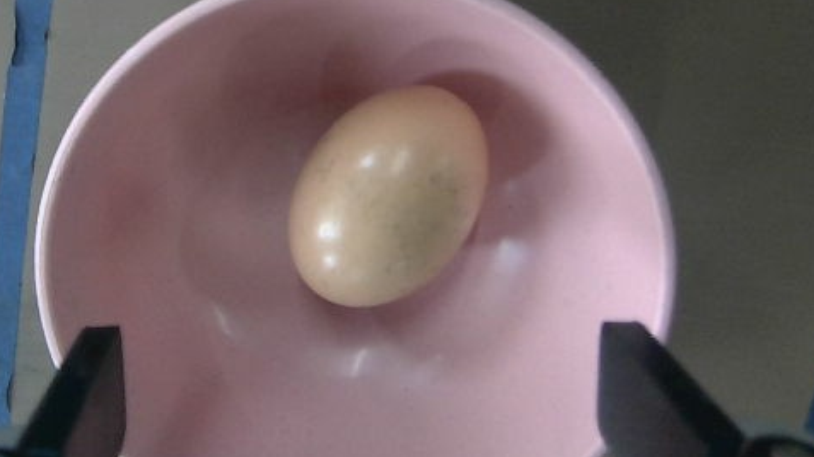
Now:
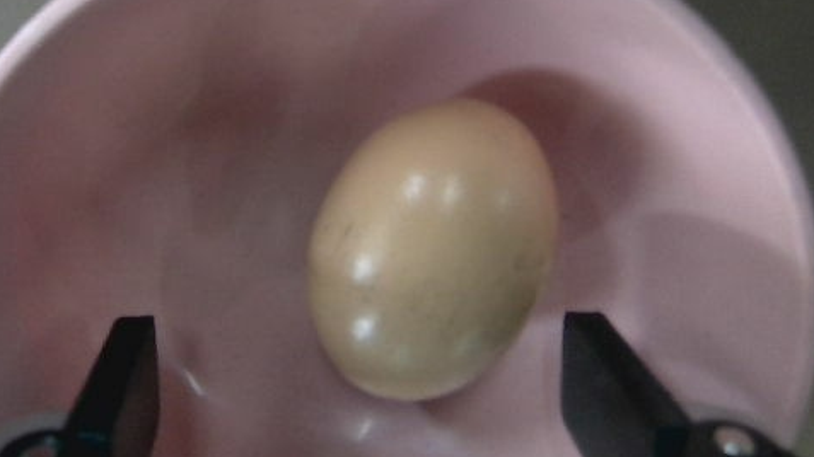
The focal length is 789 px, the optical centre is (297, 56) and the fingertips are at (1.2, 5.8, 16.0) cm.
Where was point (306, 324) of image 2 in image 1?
[288, 254]
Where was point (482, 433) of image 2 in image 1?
[423, 340]
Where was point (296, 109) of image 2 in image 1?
[292, 108]
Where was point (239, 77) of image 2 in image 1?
[257, 90]
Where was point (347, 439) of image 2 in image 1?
[320, 347]
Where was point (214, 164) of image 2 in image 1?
[235, 155]
